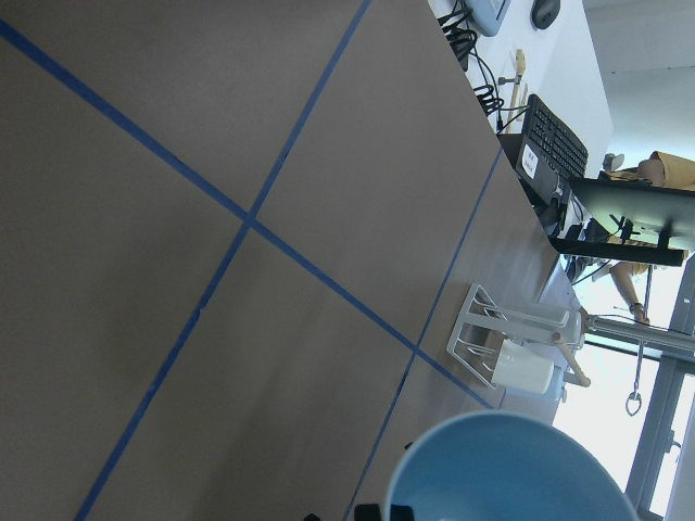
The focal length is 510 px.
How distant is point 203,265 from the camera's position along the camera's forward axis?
19.06 inches

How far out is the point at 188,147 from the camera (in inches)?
17.83

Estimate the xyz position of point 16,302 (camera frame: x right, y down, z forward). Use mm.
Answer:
(-244, 29, 370)

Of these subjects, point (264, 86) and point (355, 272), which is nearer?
point (264, 86)

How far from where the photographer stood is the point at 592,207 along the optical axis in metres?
1.21

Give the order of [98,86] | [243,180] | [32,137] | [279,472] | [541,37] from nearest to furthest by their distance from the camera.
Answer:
[32,137]
[98,86]
[243,180]
[279,472]
[541,37]

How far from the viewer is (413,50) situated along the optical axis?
67.2 centimetres

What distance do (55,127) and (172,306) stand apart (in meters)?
0.18

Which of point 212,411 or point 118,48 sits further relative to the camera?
point 212,411

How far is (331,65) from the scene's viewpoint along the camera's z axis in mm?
567

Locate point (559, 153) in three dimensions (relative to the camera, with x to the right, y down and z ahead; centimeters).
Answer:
(56.1, -29.1, 133.7)

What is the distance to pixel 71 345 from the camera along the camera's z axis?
0.40 m

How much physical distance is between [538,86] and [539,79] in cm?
1.6

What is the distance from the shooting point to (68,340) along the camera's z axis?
402 millimetres

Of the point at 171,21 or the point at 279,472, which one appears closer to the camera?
the point at 171,21

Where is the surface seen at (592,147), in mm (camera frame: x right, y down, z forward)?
(767, -366, 1585)

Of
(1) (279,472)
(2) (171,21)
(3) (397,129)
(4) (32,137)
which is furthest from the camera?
(3) (397,129)

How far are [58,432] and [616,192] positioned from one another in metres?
1.09

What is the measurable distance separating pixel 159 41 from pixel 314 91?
7.10 inches

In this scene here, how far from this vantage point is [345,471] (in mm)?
709

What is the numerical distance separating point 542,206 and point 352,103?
0.78 meters

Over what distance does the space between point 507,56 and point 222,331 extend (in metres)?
0.90

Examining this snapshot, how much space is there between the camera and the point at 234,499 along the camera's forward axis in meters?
0.56
